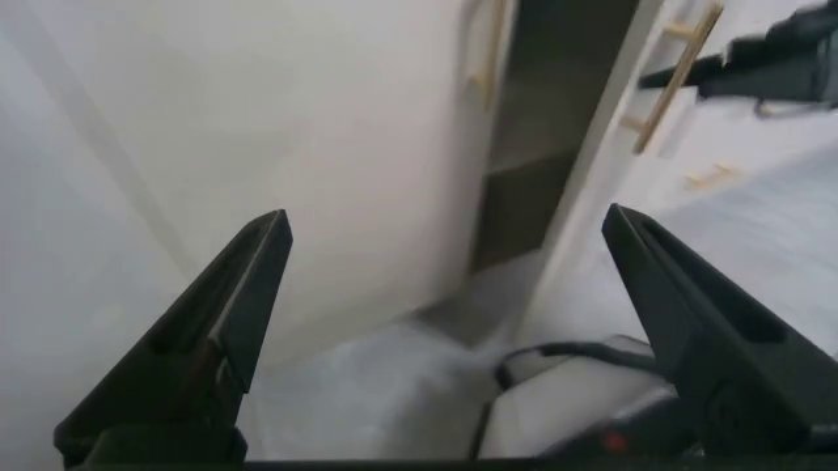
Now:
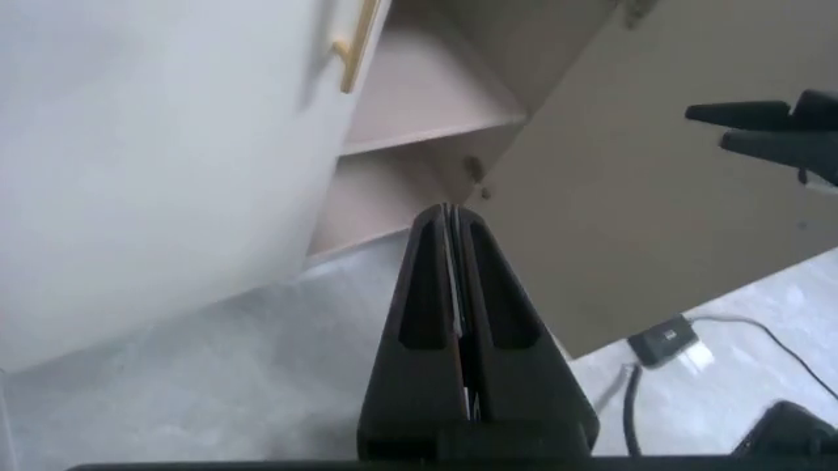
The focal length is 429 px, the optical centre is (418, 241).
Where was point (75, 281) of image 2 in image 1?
[313, 279]
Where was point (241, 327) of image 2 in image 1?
[422, 339]
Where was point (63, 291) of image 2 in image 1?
[306, 286]
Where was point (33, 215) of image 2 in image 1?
[297, 221]
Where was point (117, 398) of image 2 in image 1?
[335, 389]
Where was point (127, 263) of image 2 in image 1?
[343, 266]
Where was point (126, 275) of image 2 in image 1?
[342, 277]
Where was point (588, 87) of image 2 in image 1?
hidden
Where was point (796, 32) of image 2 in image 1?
out of view
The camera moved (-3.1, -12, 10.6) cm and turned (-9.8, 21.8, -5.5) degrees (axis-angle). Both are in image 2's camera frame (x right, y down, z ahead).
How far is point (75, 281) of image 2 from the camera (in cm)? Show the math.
Match in image 1: (313, 279)
Lens distortion: small
Without the rotation = (313, 279) rotated by (9.8, -21.8, 5.5) degrees = (111, 184)
Parallax in y = 184 - 281 = -97 px
Pixels from centre = 184 - 241 = -57 px
Depth = (focal length * move down - pixels from centre * move ahead) / parallax = (429 * (-12) - (-57) * 10.6) / (-97) = (-5148 - (-604.2)) / (-97) = -4543.8 / (-97) = 46.8 cm
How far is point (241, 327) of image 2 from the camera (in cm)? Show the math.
Match in image 1: (422, 339)
Lens distortion: small
Without the rotation = (422, 339) rotated by (9.8, -21.8, 5.5) degrees = (246, 259)
Parallax in y = 259 - 327 = -68 px
Pixels from centre = 259 - 241 = 18 px
Depth = (focal length * move down - pixels from centre * move ahead) / parallax = (429 * (-12) - 18 * 10.6) / (-68) = (-5148 - 190.8) / (-68) = -5338.8 / (-68) = 78.5 cm
